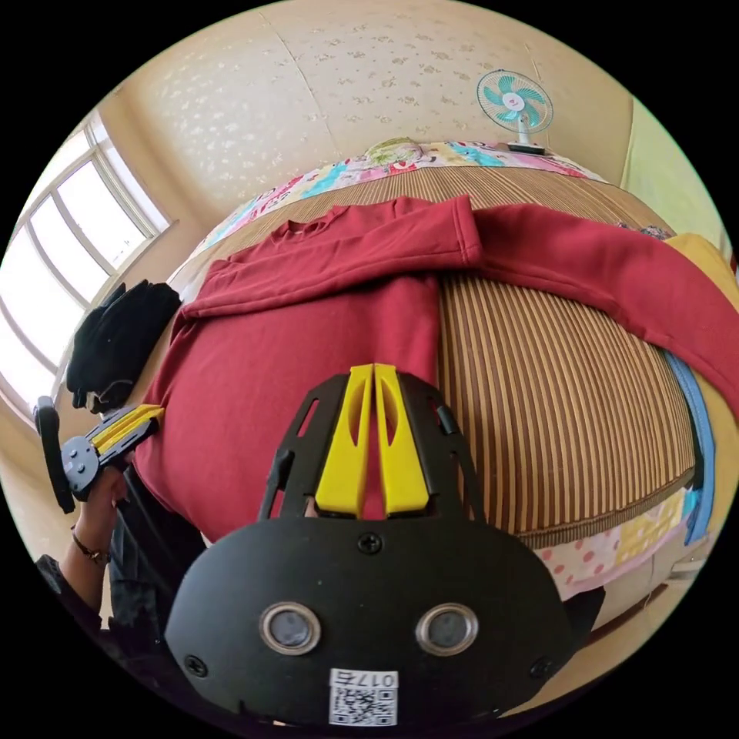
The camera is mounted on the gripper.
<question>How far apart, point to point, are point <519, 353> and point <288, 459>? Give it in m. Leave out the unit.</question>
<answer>0.166</answer>
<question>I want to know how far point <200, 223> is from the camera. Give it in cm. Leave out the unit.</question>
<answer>118.6</answer>
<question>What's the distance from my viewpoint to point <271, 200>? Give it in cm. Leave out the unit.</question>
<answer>79.2</answer>
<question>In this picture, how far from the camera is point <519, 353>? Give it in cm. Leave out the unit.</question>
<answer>13.9</answer>
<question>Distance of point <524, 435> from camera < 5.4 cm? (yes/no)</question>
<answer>No.</answer>
